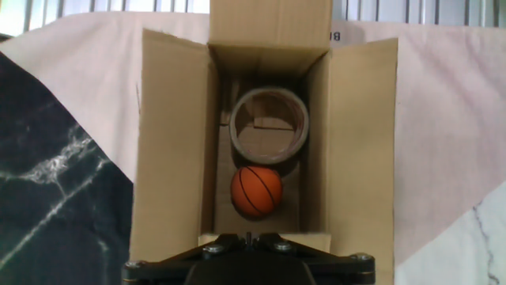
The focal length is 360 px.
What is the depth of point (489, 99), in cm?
46.0
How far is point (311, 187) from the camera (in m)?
0.353
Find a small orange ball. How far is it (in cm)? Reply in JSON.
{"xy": [257, 185], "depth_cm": 38.5}
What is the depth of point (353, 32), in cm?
45.9
